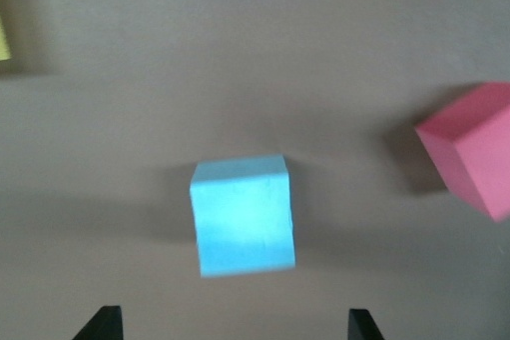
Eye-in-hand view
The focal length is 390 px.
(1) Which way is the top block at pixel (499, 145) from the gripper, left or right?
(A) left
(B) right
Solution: B
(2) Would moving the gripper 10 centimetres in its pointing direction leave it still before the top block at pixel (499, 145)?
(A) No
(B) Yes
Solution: A
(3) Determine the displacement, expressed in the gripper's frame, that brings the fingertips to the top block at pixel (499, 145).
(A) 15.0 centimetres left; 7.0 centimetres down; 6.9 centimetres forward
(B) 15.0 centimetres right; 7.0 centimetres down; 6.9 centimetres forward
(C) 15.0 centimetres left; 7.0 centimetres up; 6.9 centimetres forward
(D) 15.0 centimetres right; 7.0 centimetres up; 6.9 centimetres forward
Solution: D
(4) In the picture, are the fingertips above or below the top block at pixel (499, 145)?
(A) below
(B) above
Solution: A
